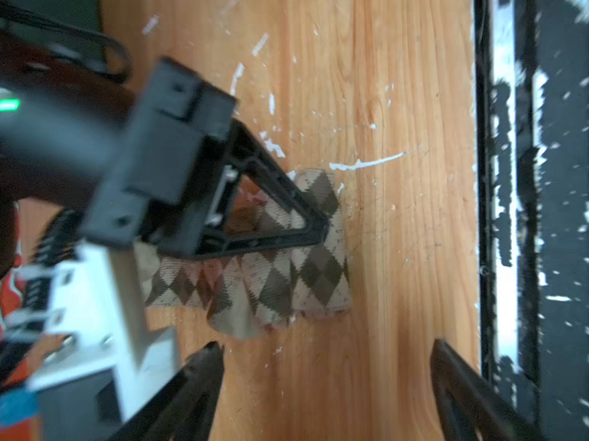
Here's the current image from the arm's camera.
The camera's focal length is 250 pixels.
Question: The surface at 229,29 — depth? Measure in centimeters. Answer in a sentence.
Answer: From the viewpoint of this photo, the surface at 229,29 is 21.7 cm away.

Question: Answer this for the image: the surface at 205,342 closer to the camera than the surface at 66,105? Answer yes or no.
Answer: No.

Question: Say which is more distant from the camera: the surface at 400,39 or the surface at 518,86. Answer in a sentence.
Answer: Of the pair the surface at 400,39 and the surface at 518,86, the one farther out is the surface at 400,39.

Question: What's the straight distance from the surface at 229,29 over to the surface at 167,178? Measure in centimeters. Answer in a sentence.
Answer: Taking depth into account, the surface at 229,29 and the surface at 167,178 are 18.9 cm apart.

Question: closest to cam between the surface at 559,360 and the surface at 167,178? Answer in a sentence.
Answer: Between the surface at 559,360 and the surface at 167,178, the lens is nearest to the surface at 167,178.

